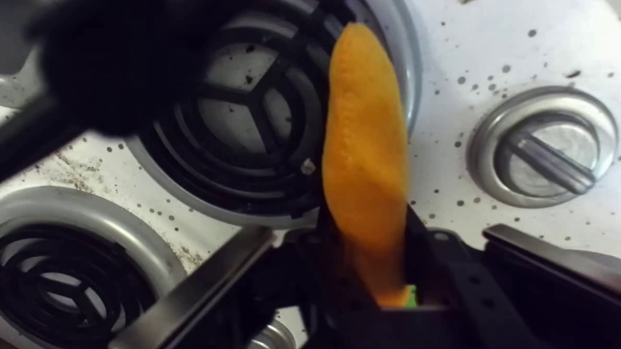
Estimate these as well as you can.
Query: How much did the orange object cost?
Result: The photo doesn't show its price, so I can't tell.
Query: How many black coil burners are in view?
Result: Two burners
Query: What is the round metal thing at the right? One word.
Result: Knob
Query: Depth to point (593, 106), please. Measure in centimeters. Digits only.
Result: 15.0
